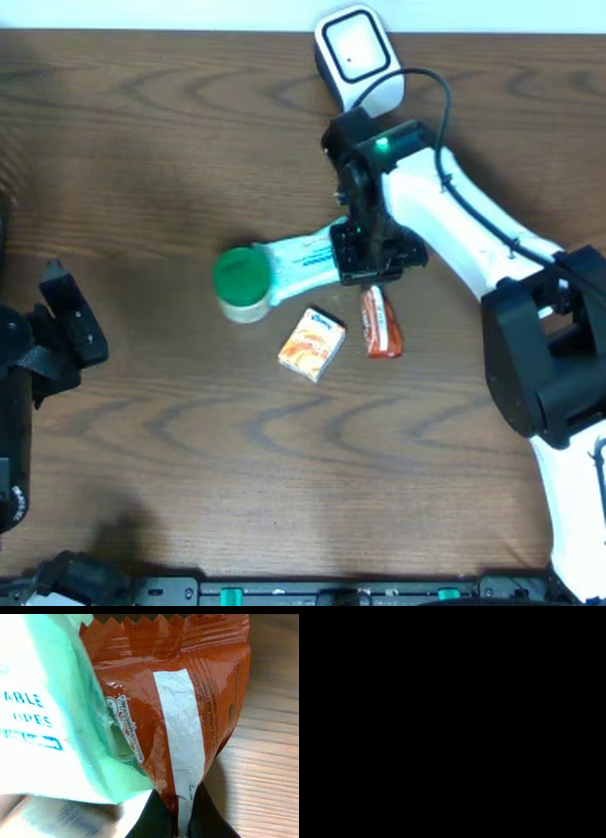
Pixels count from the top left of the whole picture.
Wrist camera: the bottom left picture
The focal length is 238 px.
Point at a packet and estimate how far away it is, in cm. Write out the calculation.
Location: (187, 699)
Opposite edges: (163, 616), (194, 797)
Apparent span = sqrt((194 - 163)^2 + (797 - 616)^2) = 184 px
Physical span ≈ 5.6 cm
Depth = focal length * physical span / apparent span = 238 * 5.6 / 184 = 7.2 cm
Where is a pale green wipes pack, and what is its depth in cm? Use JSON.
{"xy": [12, 699], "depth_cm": 9.6}
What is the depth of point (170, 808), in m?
0.071
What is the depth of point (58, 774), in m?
0.113
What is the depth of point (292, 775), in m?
0.112
